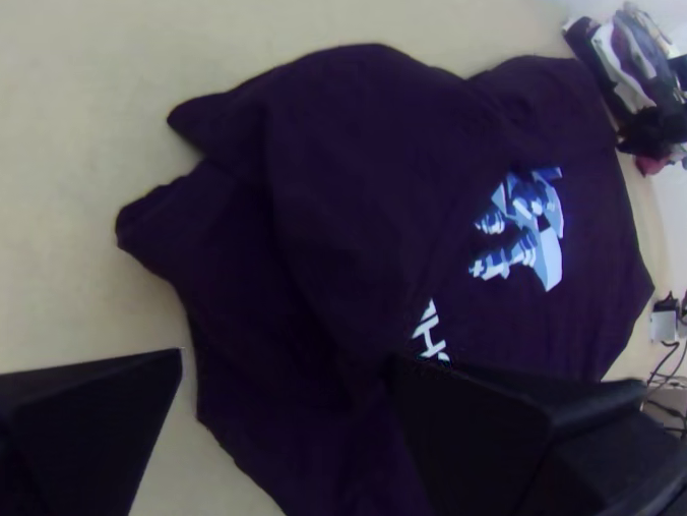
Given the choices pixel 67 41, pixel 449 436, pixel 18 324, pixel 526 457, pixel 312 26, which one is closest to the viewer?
pixel 526 457

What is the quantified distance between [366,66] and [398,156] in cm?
5.2

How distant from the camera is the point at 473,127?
173mm

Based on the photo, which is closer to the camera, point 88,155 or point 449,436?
point 449,436

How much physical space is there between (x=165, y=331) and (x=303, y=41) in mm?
216

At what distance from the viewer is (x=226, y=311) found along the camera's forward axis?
14.1 centimetres

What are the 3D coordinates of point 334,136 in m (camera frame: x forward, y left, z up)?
(0.152, 0.003, 0.055)

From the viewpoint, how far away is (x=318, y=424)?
0.159m

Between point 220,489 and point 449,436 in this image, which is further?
point 220,489

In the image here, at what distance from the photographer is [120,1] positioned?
169 millimetres

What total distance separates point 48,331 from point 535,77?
435mm

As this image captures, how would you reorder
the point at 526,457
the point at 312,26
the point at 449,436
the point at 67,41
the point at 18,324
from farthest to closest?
the point at 312,26 → the point at 67,41 → the point at 18,324 → the point at 449,436 → the point at 526,457

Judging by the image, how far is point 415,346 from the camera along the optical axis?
0.687ft

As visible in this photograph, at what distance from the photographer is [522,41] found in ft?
1.230

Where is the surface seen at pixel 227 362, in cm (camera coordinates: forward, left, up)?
(15.4, 5.4, -5.0)

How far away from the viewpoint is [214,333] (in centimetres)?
14.4

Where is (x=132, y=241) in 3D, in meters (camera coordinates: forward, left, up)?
(0.125, 0.086, 0.007)

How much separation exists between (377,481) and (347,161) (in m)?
0.171

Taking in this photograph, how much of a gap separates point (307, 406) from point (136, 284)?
0.106 metres

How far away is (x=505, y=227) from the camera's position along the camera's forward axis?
0.858 ft

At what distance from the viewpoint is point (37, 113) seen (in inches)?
5.46

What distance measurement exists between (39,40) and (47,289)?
7.31 inches

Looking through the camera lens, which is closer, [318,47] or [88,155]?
[88,155]
